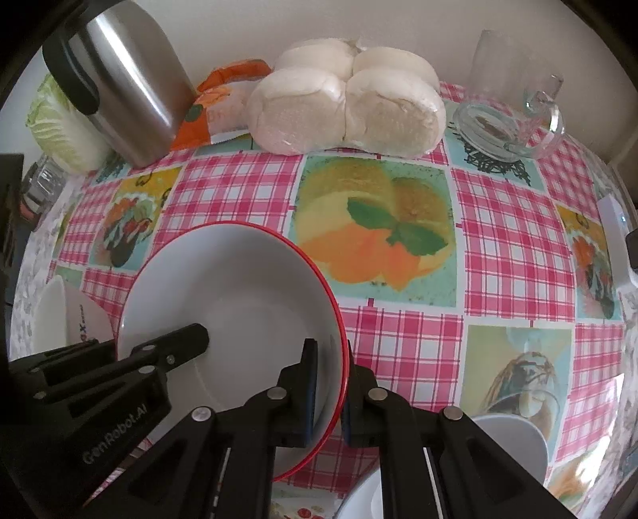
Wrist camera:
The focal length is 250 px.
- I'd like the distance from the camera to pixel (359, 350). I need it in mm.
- Around 137 mm
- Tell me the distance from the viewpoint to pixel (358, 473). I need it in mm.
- Around 115 mm
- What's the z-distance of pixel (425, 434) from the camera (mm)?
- Around 62 mm
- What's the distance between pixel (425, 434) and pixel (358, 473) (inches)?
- Around 3.5 in
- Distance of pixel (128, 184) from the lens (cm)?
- Around 20.9 cm
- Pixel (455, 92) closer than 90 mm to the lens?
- No
